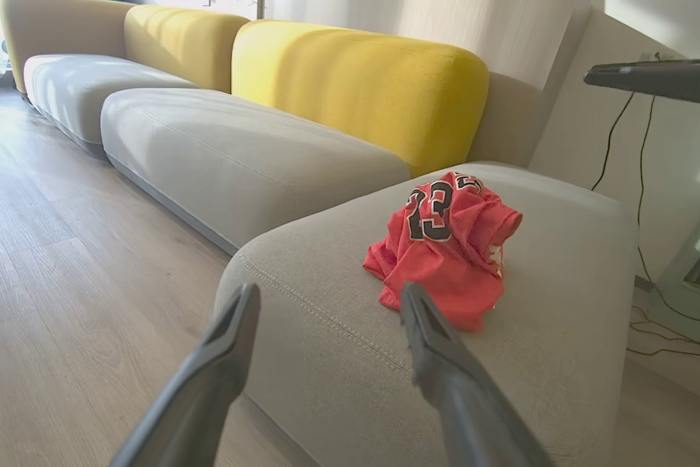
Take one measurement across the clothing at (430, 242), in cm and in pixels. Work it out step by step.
Physical size: about 14.6 cm
Edge pixels: (388, 229), (502, 264)
Size in the image = sqrt((502 - 388)^2 + (264 - 229)^2) = 119 px
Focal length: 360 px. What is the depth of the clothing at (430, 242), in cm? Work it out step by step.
Distance from the camera = focal length * physical size / size in the image = 360 * 14.6 / 119 = 44.2 cm
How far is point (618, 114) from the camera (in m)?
1.176
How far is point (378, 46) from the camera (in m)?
1.202
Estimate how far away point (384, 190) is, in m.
0.793
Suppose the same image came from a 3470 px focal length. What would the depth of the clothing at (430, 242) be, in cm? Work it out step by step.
Distance from the camera = focal length * physical size / size in the image = 3470 * 14.6 / 119 = 425.7 cm
